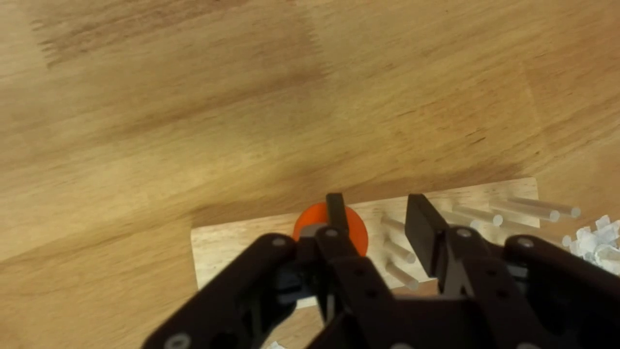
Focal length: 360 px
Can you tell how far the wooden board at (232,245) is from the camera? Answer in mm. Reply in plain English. Somewhere near 189 mm.
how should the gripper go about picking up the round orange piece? grip its sides gently, keep clear of the rods
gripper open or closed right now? open, jaws apart
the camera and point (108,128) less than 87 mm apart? No
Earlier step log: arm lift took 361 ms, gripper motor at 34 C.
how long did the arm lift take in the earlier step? 361 ms
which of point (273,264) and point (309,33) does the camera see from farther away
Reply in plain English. Point (309,33) is further away.
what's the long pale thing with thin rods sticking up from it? It's a wooden base with upright pegs.
